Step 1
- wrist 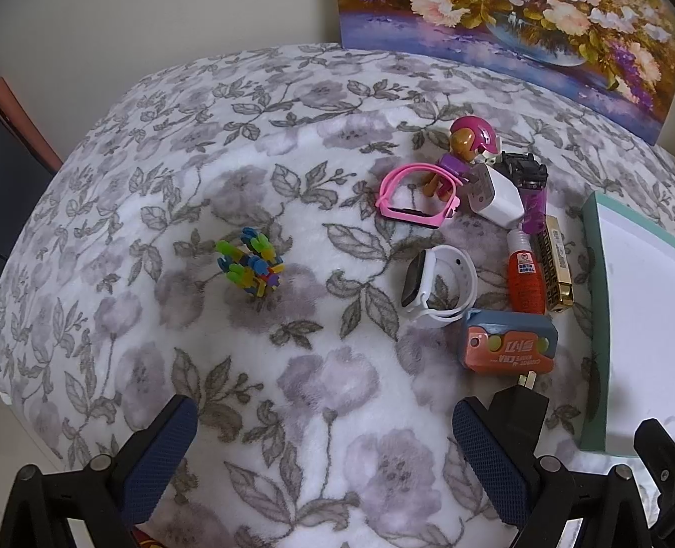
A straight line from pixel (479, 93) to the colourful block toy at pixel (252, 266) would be 36.2 centimeters long.
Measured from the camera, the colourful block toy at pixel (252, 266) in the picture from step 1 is 19.3 centimeters away.
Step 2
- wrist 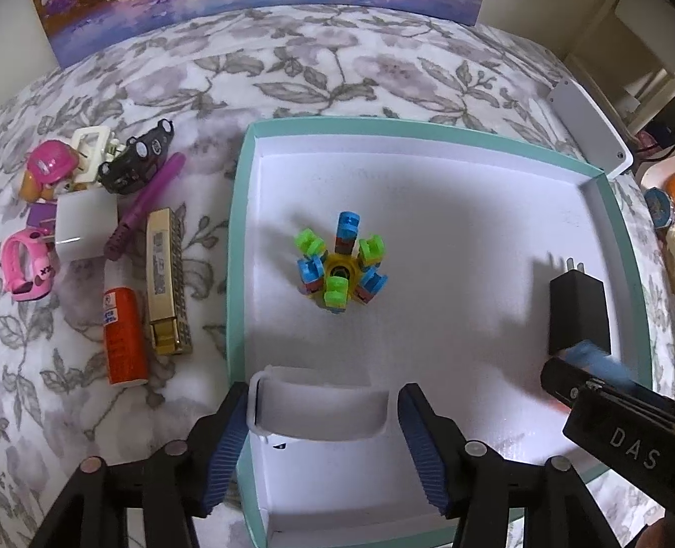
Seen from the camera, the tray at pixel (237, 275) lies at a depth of 13.4 centimeters.
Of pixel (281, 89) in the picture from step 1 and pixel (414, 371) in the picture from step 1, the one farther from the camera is pixel (281, 89) in the picture from step 1.
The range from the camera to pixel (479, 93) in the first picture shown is 32.4 centimeters.
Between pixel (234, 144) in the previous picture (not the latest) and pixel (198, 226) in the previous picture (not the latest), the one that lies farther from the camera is pixel (234, 144) in the previous picture (not the latest).
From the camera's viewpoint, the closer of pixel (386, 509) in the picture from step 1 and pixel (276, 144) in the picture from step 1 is pixel (386, 509) in the picture from step 1.
